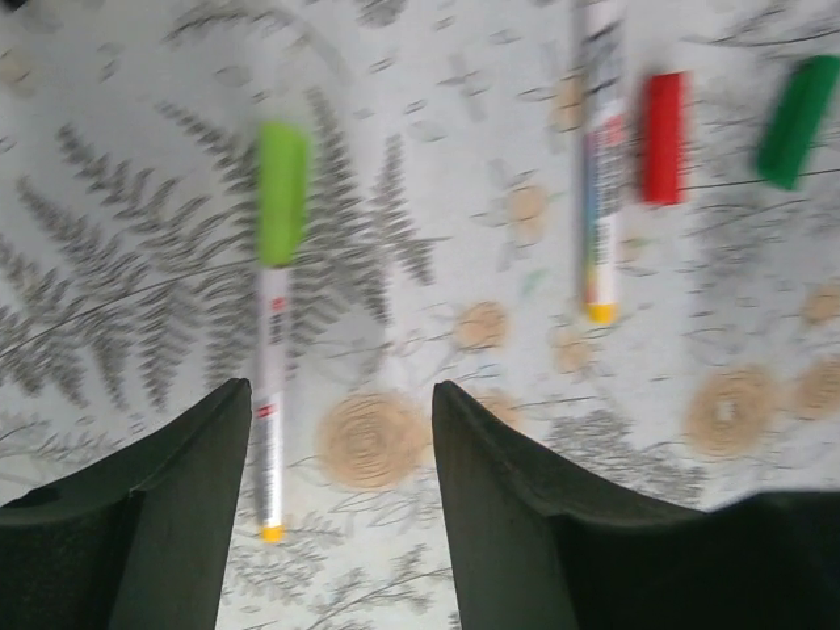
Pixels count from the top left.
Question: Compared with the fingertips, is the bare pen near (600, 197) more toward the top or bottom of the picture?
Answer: top

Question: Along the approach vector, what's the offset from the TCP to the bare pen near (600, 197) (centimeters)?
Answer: ~7.2 centimeters

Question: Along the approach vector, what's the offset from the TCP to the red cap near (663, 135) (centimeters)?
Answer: ~7.7 centimeters

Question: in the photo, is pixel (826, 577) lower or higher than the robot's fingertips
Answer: lower

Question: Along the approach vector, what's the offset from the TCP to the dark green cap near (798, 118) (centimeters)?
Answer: ~8.7 centimeters

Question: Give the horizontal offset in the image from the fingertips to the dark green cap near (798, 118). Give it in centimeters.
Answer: right: 14.9 centimeters

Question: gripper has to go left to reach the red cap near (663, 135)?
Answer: no

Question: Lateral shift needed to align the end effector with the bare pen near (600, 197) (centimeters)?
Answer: right: 8.6 centimeters

